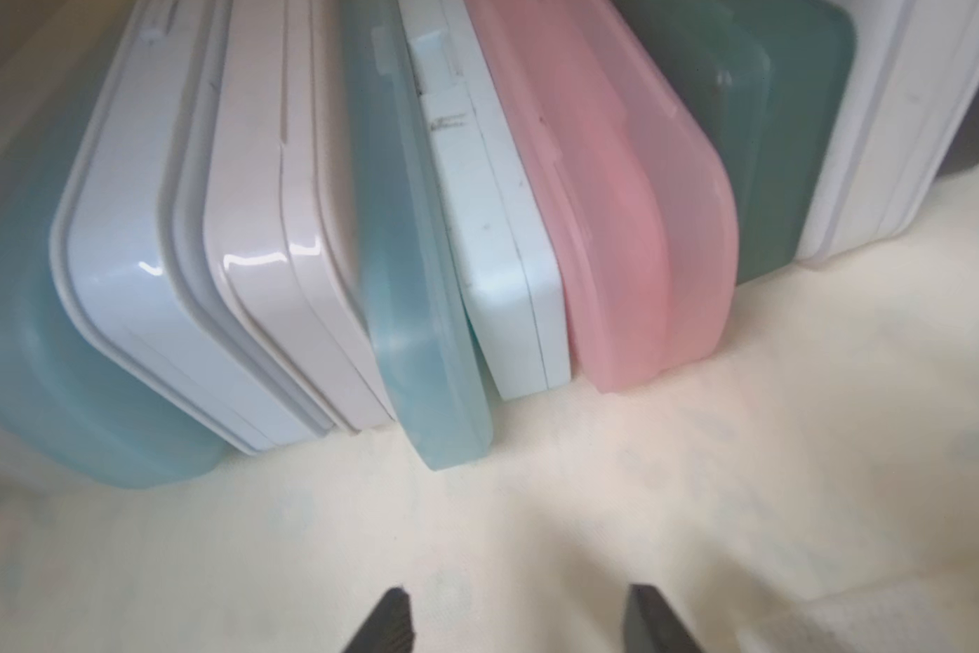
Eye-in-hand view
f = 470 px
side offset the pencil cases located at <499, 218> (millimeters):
left by 7
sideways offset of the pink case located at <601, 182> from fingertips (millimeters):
right by 20
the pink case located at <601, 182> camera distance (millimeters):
119
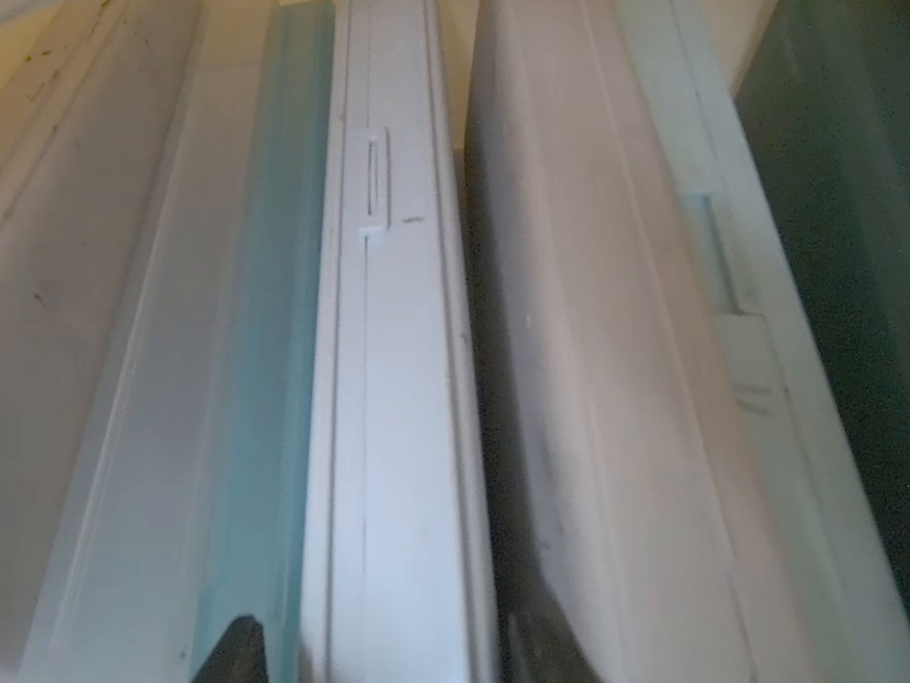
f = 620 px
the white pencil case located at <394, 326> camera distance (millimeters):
104
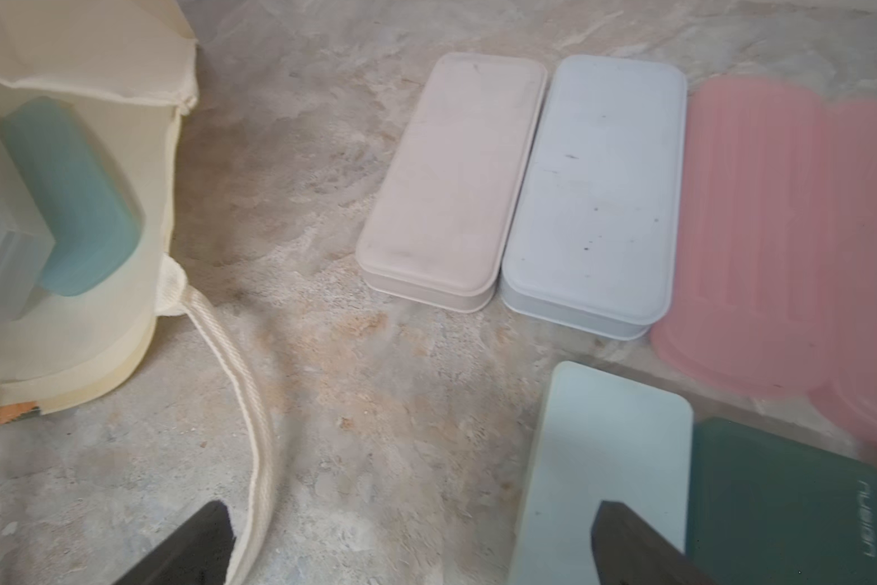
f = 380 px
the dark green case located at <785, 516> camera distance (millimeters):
160
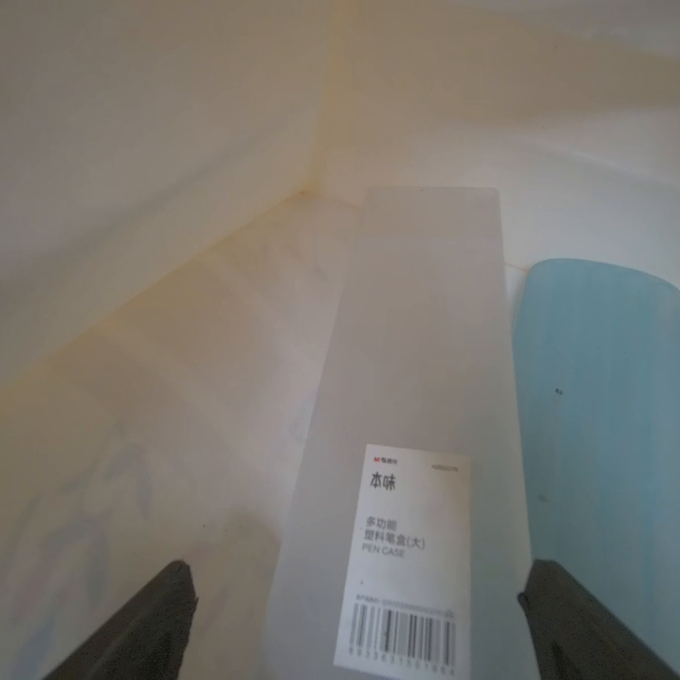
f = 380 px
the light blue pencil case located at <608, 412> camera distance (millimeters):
159
